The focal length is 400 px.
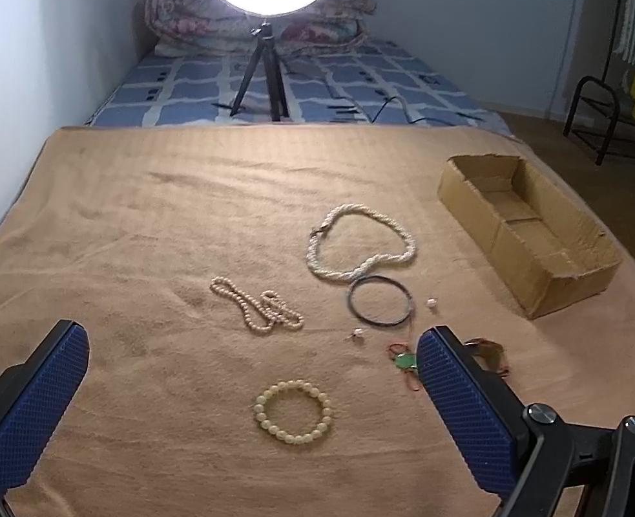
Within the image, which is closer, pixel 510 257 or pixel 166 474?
pixel 166 474

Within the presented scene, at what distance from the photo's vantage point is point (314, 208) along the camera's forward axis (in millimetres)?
523

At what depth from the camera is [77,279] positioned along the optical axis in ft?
1.223

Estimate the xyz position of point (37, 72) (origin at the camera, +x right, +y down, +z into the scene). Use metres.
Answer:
(-0.456, -0.303, 0.485)

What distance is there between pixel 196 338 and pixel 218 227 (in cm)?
16.6

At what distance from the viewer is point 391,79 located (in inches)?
41.93

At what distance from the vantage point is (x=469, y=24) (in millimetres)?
1634

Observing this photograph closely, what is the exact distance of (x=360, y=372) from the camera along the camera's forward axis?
34.6 cm

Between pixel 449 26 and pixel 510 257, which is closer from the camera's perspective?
pixel 510 257

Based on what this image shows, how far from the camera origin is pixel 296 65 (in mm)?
1093

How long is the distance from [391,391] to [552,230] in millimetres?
388

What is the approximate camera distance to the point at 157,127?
0.653 metres

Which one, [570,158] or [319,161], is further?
[570,158]

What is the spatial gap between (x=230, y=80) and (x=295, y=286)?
727mm

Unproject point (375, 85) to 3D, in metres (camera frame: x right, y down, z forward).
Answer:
(0.171, -0.461, 1.009)

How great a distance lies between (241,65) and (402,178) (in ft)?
2.284

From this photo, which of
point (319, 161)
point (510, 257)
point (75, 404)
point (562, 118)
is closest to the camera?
point (75, 404)

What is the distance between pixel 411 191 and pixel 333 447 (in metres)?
0.402

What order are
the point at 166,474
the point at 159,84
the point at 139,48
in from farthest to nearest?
1. the point at 139,48
2. the point at 159,84
3. the point at 166,474

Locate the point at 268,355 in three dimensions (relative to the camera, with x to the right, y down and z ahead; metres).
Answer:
(-0.042, 0.087, 0.348)

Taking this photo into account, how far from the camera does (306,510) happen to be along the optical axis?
0.825 feet

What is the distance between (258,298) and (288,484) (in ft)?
0.624

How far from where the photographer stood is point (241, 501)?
250 millimetres
